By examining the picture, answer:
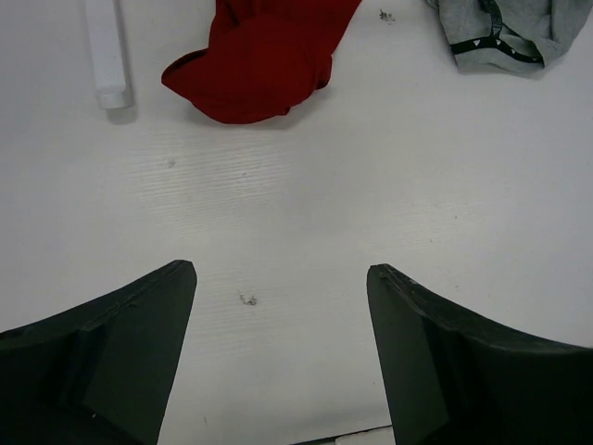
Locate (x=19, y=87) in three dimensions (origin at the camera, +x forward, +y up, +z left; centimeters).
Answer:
(36.9, 14.5, 28.2)

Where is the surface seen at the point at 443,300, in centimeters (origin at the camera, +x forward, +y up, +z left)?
(9.9, -2.0, -4.1)

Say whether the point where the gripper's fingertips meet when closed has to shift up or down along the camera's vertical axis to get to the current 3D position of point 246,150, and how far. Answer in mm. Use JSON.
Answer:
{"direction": "up", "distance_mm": 97}

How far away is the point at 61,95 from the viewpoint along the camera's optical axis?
14.61 inches

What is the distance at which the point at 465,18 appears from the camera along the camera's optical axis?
0.404 m

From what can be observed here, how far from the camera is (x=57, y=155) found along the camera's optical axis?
0.362 meters

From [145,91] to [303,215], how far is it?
21.1 cm

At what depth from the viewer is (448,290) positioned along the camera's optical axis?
0.374 metres

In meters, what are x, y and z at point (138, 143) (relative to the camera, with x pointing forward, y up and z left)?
(0.370, 0.087, 0.158)

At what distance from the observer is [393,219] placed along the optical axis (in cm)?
38.0

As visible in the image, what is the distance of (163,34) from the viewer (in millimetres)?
387

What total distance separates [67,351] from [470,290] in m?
0.386

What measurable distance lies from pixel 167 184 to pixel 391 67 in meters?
0.276

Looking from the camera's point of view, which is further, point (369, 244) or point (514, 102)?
point (514, 102)

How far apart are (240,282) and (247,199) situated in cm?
8.3

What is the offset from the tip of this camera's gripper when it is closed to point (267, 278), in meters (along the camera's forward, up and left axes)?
(0.212, -0.033, 0.020)

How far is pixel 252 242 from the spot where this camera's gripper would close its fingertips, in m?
0.219

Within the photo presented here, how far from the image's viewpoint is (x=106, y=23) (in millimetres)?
363

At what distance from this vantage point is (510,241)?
0.386 m

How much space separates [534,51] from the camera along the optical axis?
0.404 meters

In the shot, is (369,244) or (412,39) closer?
(369,244)

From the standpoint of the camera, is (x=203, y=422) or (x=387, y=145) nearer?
(x=203, y=422)

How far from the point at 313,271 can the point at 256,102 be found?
17.5 cm

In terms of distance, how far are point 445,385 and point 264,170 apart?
32.2cm

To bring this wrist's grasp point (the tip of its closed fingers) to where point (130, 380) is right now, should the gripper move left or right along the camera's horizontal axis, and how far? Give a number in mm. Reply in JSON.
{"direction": "left", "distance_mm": 36}
